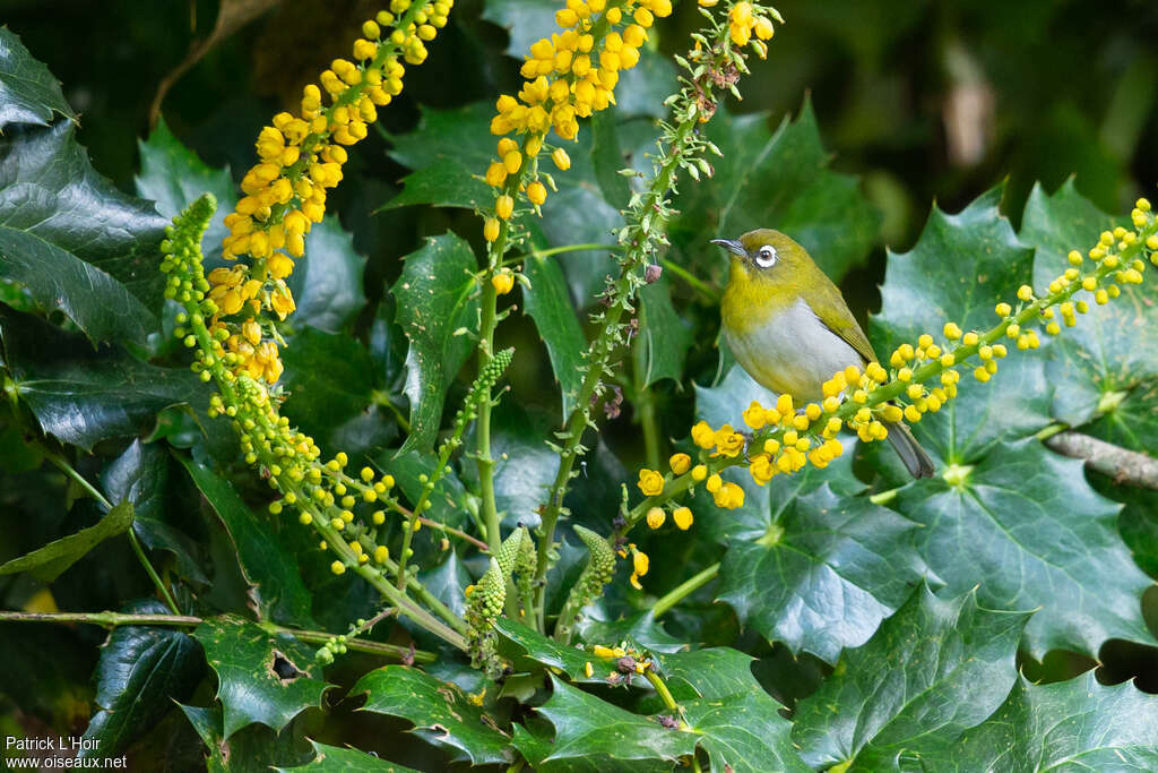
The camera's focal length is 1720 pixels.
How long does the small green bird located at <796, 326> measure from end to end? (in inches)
4.5
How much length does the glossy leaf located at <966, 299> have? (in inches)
3.6
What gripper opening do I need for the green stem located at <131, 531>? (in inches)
0.1
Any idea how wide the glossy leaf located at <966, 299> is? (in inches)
2.2
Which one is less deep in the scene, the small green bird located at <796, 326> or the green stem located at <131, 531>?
green stem
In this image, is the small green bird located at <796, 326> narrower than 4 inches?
Yes.
